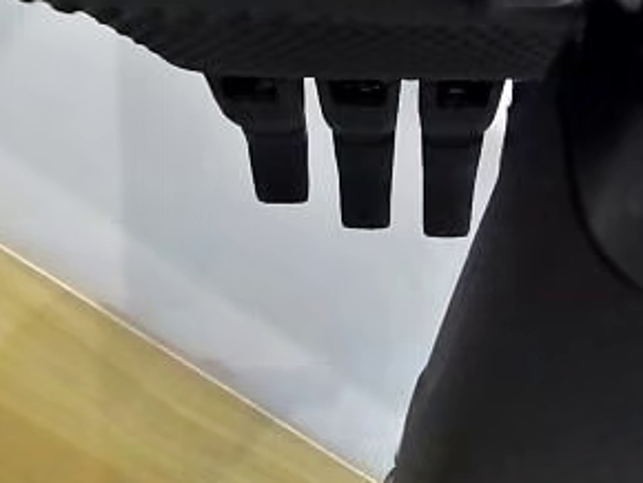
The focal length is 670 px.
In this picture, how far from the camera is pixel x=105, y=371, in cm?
About 26.4 centimeters.
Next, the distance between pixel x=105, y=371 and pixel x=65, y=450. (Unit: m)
About 0.032 meters.
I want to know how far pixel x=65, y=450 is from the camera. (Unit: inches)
About 10.5 inches.
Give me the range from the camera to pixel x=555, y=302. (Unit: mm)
About 63 millimeters.
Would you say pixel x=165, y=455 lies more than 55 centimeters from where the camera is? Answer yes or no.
No.
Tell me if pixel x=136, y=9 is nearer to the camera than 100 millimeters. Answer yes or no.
Yes.
